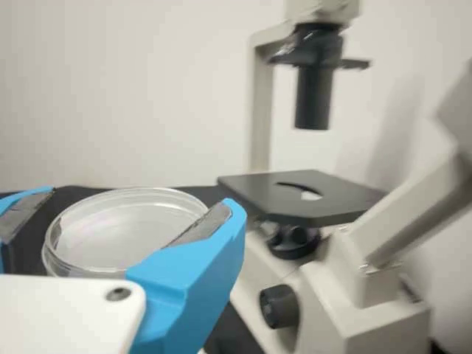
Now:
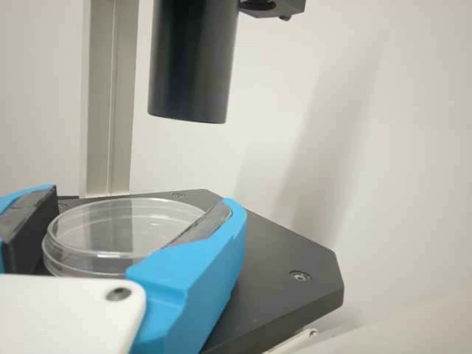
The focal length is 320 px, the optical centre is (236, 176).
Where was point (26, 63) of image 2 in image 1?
[194, 136]
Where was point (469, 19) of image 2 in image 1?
out of view
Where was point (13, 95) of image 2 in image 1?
[186, 157]
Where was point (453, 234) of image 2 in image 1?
out of view
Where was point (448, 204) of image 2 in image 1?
out of view
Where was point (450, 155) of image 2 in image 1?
out of view
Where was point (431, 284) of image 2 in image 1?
out of view
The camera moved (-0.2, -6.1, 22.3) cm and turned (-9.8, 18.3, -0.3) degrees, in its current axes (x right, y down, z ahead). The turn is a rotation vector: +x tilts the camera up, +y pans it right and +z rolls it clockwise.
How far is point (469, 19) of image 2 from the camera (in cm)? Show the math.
Match in image 1: out of view, so can't triangulate
Depth ≈ 28.2 cm
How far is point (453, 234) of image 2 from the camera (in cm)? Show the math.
Match in image 1: out of view, so can't triangulate
Depth ≈ 30.6 cm
